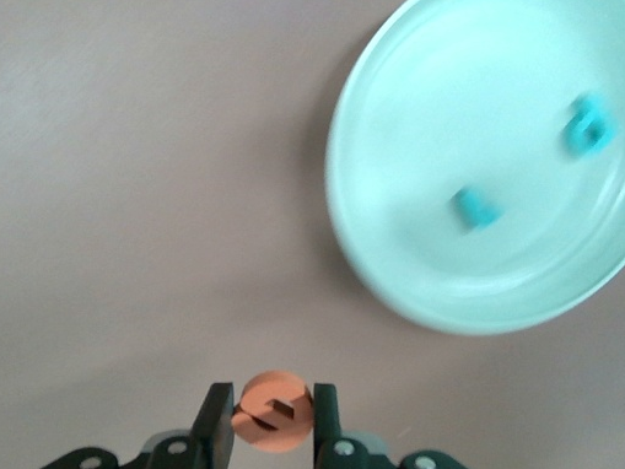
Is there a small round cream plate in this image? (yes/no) no
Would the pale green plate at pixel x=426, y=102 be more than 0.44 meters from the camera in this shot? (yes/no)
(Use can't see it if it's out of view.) no
